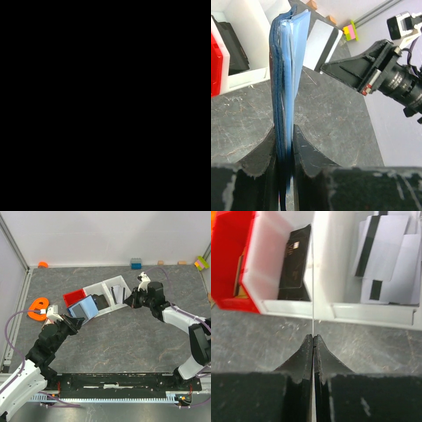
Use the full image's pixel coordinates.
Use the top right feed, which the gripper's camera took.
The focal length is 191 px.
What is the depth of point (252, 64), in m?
0.391
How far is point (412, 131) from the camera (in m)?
0.716
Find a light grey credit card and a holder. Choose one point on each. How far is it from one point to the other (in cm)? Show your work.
Light grey credit card: pixel (321, 42), depth ~ 35.1 cm
Holder: pixel (286, 66), depth ~ 8.7 cm
Difference in the image plane ~ 11.8 cm
Depth difference = 35.1 - 8.7 = 26.4 cm
Total distance = sqrt(difference in the image plane**2 + depth difference**2) = sqrt(11.8**2 + 26.4**2) = 28.9 cm
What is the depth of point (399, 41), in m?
0.333
